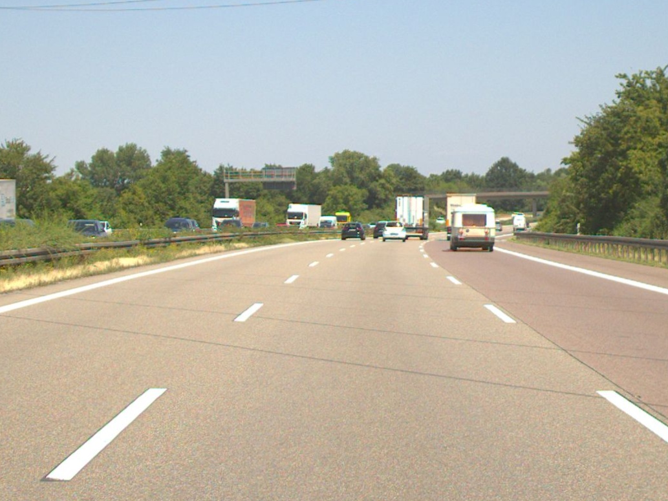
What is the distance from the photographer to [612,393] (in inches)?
731

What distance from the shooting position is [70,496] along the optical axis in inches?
468

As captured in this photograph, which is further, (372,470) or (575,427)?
(575,427)

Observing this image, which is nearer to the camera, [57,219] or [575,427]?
[575,427]

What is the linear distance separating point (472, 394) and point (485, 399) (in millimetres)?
481

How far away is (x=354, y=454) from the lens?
14.0 metres

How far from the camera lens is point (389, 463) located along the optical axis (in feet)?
44.4

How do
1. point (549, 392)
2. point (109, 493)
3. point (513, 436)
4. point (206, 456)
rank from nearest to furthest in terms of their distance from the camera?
point (109, 493) < point (206, 456) < point (513, 436) < point (549, 392)

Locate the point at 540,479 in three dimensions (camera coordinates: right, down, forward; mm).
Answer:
(1181, 1307, 12676)

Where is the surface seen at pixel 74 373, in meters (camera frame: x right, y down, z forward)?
(-2.43, 1.14, 20.81)

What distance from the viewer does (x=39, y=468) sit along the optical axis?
13123 millimetres

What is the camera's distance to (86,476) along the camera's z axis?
1281 cm

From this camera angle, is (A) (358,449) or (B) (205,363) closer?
(A) (358,449)

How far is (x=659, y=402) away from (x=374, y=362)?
515 cm

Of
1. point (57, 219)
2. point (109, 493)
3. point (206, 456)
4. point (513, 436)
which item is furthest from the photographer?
point (57, 219)

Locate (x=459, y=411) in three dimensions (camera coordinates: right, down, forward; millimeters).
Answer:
(967, 1228, 17026)

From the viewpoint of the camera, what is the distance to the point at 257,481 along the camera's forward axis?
41.3 ft

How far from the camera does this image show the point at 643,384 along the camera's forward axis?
19506 millimetres

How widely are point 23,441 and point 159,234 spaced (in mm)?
62540

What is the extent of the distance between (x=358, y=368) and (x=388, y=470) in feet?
27.1

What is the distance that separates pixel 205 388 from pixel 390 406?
2.33 meters

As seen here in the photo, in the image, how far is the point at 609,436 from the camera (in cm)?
1511

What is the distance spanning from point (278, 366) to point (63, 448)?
7.77m
